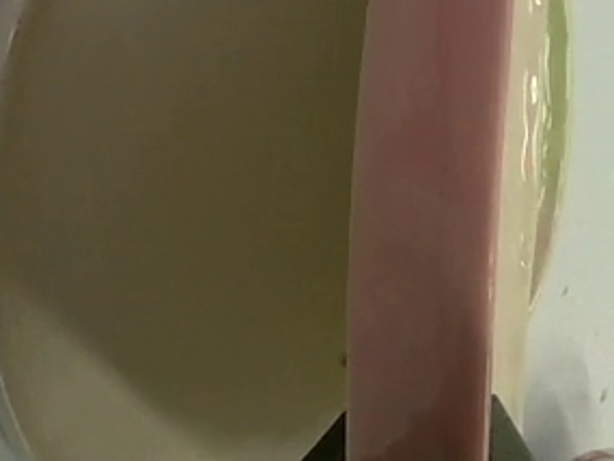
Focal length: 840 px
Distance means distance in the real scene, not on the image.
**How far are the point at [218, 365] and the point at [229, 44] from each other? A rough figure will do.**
7 centimetres

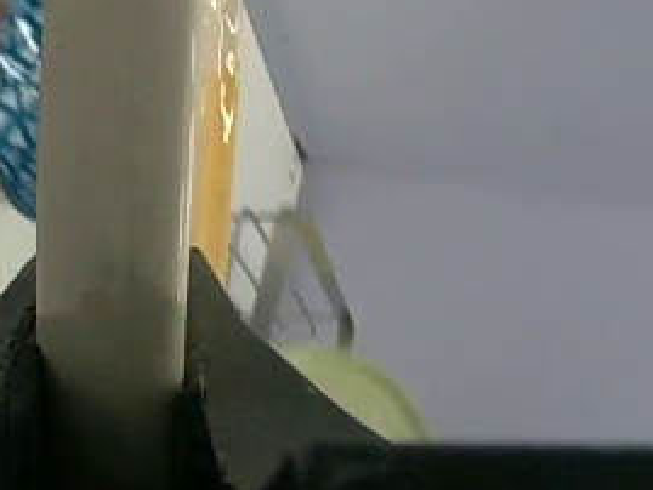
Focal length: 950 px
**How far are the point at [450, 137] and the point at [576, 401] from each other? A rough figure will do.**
29 centimetres

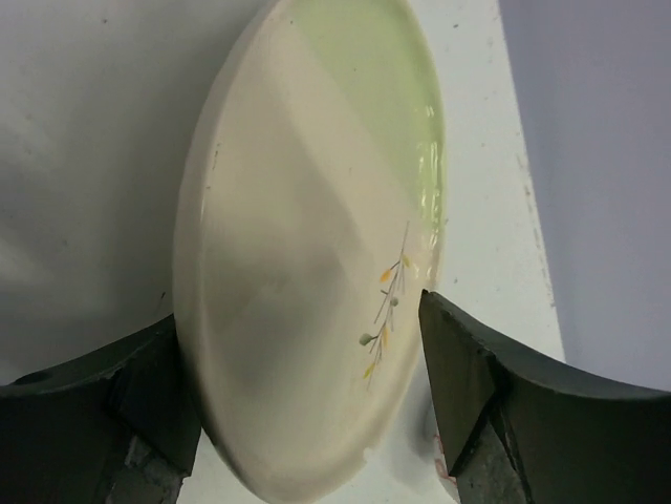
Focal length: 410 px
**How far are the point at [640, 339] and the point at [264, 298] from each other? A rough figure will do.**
62 centimetres

